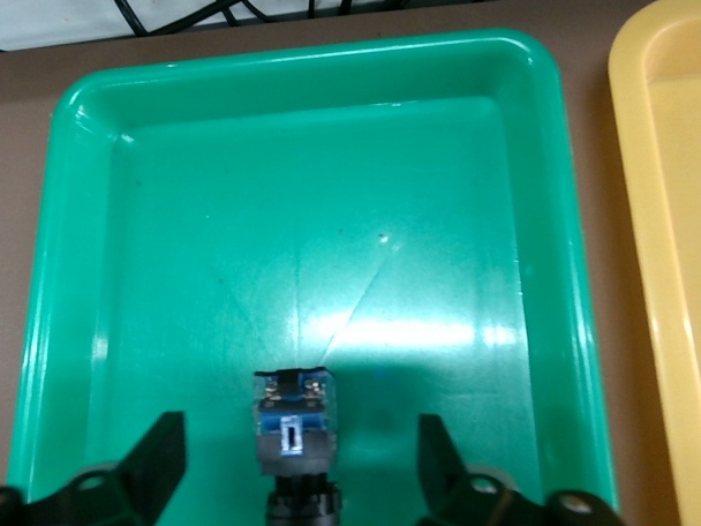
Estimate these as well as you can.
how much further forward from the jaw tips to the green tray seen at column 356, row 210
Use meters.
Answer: 0.07 m
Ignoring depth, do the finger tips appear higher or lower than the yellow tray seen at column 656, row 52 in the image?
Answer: lower
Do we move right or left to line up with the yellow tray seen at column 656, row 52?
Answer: right
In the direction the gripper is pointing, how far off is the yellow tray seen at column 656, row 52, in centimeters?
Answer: 6 cm
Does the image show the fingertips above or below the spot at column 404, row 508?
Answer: above
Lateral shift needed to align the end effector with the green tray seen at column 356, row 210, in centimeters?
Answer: right 2 cm
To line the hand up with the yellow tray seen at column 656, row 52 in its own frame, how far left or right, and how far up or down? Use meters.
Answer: right 0.16 m and up 0.15 m
